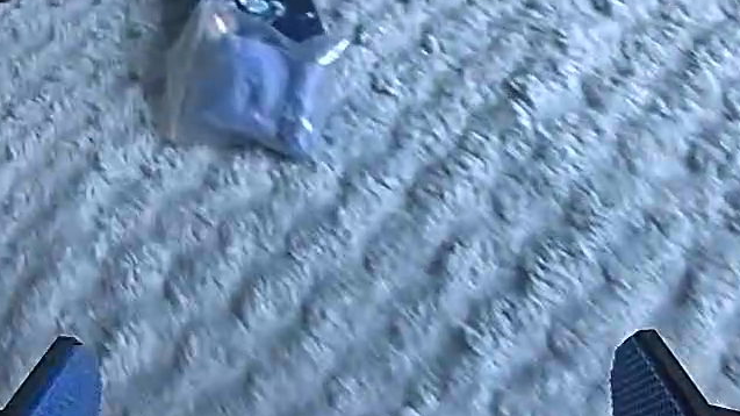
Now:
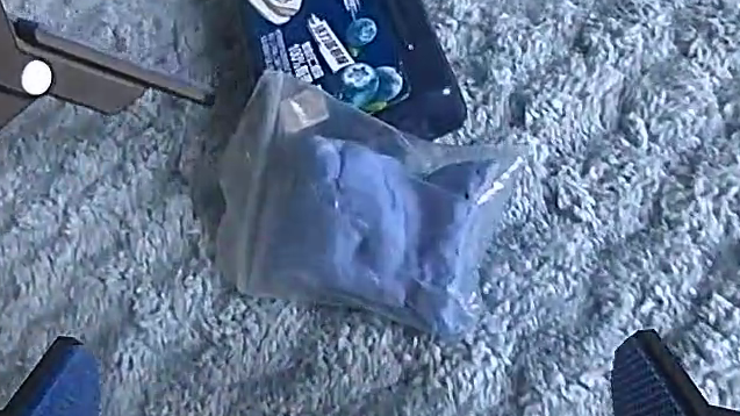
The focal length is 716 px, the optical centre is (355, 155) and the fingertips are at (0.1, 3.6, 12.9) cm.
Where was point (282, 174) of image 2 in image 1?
[205, 64]
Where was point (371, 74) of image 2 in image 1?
[265, 6]
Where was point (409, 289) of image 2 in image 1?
[278, 122]
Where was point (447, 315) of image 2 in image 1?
[301, 139]
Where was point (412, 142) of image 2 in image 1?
[287, 39]
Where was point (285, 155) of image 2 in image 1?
[207, 52]
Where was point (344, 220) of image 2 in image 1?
[241, 77]
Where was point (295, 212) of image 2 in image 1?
[211, 80]
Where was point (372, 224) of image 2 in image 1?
[258, 79]
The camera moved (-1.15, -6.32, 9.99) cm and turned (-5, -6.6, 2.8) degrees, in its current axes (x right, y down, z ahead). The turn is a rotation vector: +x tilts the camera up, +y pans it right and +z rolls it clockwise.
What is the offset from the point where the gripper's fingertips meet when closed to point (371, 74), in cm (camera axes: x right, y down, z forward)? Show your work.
Match in image 1: (265, 6)
Lens distortion: small
With the camera's turn undone = (265, 6) rotated by (5, 6.6, -2.8) degrees = (338, -56)
Disparity in y = -56 - 74 = -130 px
Pixels from centre = -56 - 155 = -211 px
Depth = (focal length * move down - pixels from centre * move ahead) / disparity = (716 * (-6.32) - (-211) * 9.99) / (-130) = (-4525.12 - (-2107.89)) / (-130) = -2417.23 / (-130) = 18.6 cm
Right of the camera = (x - centre x) * depth / focal length = (371 - 355) * 18.6 / 716 = 0.4 cm
Down from the camera = (y - centre y) * depth / focal length = (74 - 155) * 18.6 / 716 = -2.1 cm
Offset = (right, down, depth) - fingertips = (0.4, -2.1, 18.6) - (0.1, 3.6, 12.9) = (0.3, -5.7, 5.7) cm
Would the fingertips close on that exact spot? no
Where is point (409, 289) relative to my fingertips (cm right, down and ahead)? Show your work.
Match in image 1: (278, 122)
Lens distortion: small
With the camera's turn undone = (278, 122) rotated by (5, 6.6, -2.8) degrees = (357, 61)
Disparity in y = 61 - 289 = -228 px
Pixels from centre = 61 - 155 = -94 px
Depth = (focal length * move down - pixels from centre * move ahead) / disparity = (716 * (-6.32) - (-94) * 9.99) / (-228) = (-4525.12 - (-939.06)) / (-228) = -3586.06 / (-228) = 15.7 cm
Right of the camera = (x - centre x) * depth / focal length = (409 - 355) * 15.7 / 716 = 1.2 cm
Down from the camera = (y - centre y) * depth / focal length = (289 - 155) * 15.7 / 716 = 2.9 cm
Offset = (right, down, depth) - fingertips = (1.2, 2.9, 15.7) - (0.1, 3.6, 12.9) = (1.1, -0.7, 2.8) cm
Would the fingertips close on that exact spot? no
